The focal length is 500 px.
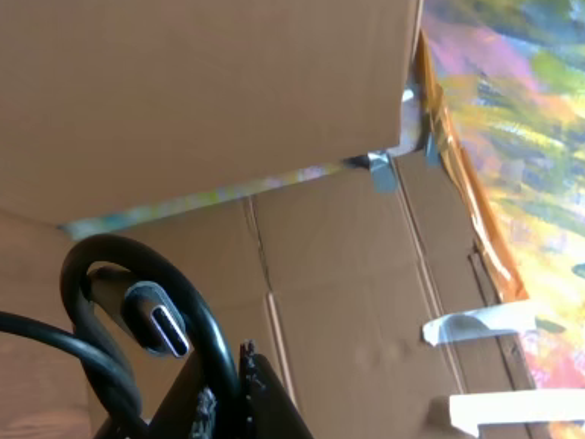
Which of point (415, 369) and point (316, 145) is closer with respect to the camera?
point (316, 145)

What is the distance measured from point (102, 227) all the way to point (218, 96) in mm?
572

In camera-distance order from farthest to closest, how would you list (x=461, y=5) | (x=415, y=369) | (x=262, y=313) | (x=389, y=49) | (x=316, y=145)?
(x=461, y=5)
(x=262, y=313)
(x=415, y=369)
(x=316, y=145)
(x=389, y=49)

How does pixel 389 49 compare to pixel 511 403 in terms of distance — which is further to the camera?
pixel 511 403

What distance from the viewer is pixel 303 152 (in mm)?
910

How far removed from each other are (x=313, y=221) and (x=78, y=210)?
483mm

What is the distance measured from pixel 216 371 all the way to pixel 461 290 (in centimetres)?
94.4

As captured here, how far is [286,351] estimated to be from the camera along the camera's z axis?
98.7 centimetres

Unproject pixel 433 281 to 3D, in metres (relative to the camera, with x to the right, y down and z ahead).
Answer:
(0.263, 0.117, 0.975)

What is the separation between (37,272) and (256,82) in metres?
0.62

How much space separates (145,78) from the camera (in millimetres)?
579

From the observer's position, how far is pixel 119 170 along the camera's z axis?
0.82 meters

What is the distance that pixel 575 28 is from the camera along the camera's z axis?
3.408 ft

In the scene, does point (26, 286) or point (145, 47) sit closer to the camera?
point (145, 47)

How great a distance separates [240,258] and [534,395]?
582mm

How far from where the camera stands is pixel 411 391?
3.089ft

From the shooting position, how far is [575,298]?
3.077ft

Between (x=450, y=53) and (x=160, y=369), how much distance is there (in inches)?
35.20

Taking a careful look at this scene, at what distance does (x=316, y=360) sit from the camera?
97.5 centimetres

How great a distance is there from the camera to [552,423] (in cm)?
90.3

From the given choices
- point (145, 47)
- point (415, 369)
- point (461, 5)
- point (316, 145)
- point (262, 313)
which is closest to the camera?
point (145, 47)

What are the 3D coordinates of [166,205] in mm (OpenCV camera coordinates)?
(-274, -30, 1047)

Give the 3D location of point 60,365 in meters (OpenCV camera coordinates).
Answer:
(-0.465, 0.292, 0.950)
